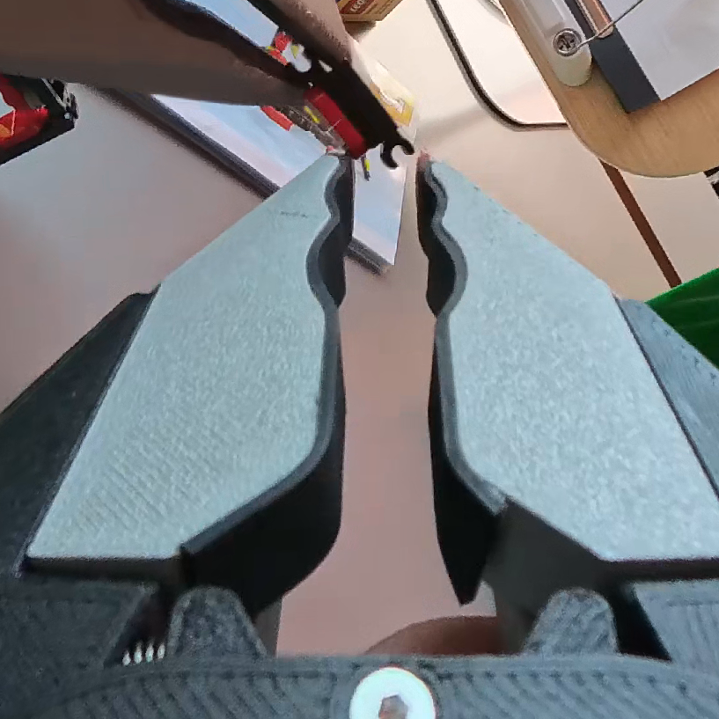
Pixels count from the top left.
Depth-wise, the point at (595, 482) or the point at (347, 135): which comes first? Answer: The point at (595, 482)
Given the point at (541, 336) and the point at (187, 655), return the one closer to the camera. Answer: The point at (187, 655)
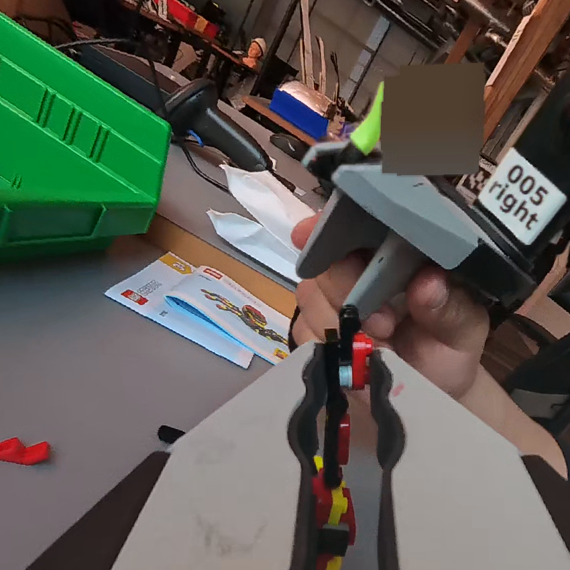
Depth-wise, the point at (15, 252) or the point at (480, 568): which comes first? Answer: The point at (480, 568)
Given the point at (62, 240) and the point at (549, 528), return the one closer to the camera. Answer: The point at (549, 528)
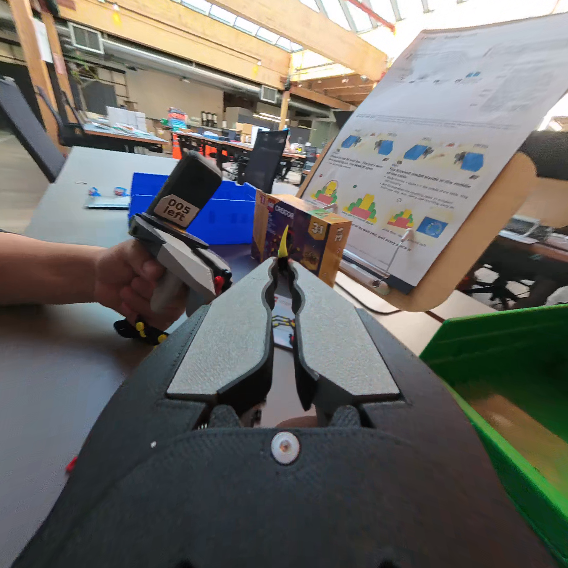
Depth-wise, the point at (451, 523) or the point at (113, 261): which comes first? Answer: The point at (451, 523)
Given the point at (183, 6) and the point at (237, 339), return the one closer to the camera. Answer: The point at (237, 339)
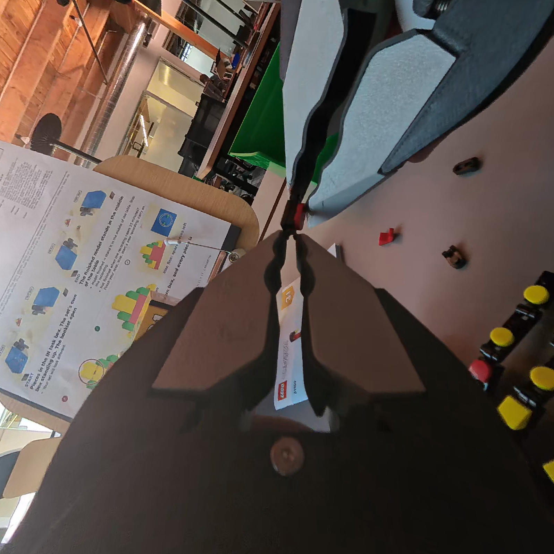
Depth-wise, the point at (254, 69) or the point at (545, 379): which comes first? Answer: The point at (545, 379)
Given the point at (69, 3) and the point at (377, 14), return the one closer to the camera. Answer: The point at (377, 14)
